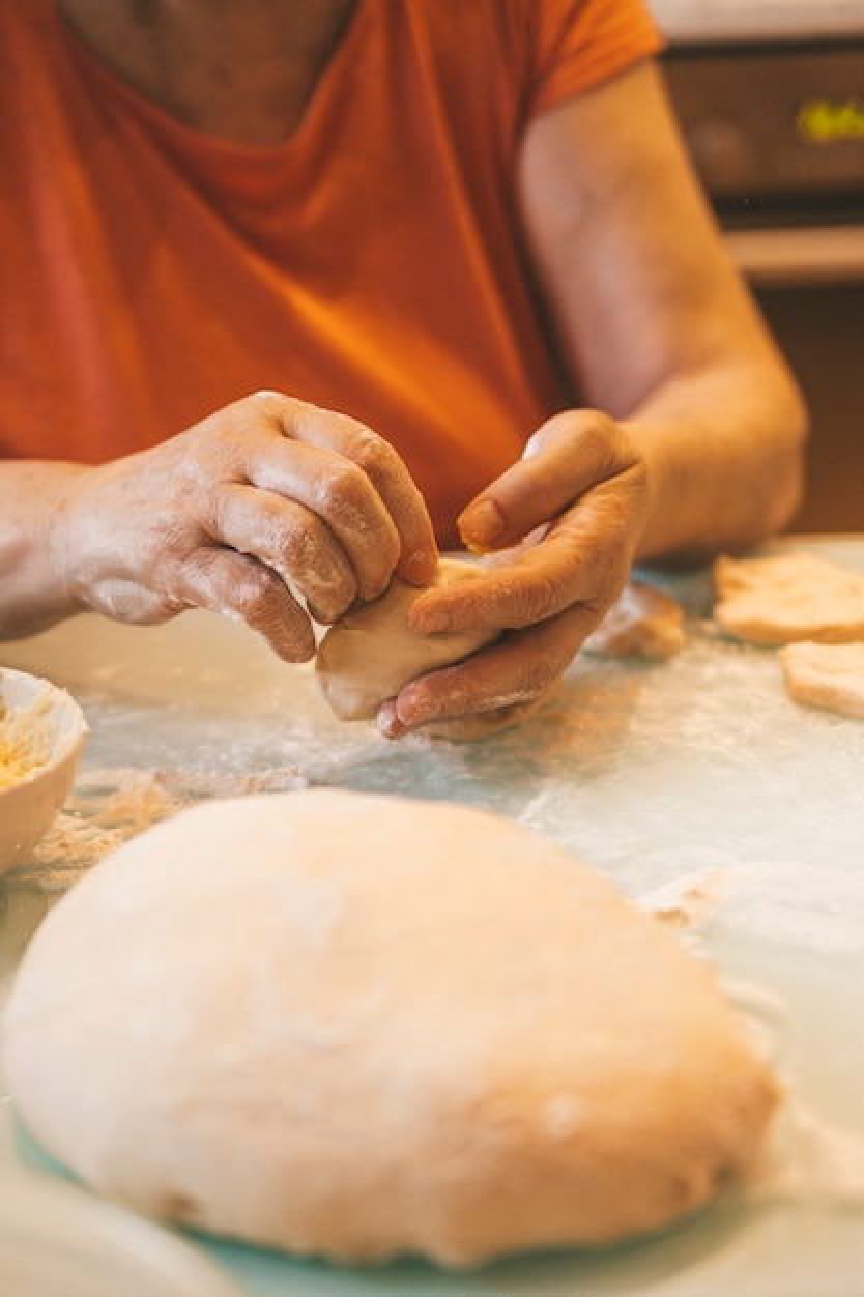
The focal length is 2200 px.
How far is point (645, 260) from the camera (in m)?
1.080
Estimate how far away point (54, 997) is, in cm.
60.7
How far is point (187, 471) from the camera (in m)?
0.791
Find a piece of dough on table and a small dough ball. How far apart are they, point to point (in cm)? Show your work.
Piece of dough on table: at (641, 624), depth: about 90.0 cm
Small dough ball: at (388, 647), depth: about 79.1 cm
Offset in the image plane: about 10.2 cm
Depth offset = 90.0 - 79.1 = 10.9 cm
Total distance = sqrt(offset in the image plane^2 + depth offset^2) = sqrt(10.2^2 + 10.9^2) = 14.9 cm
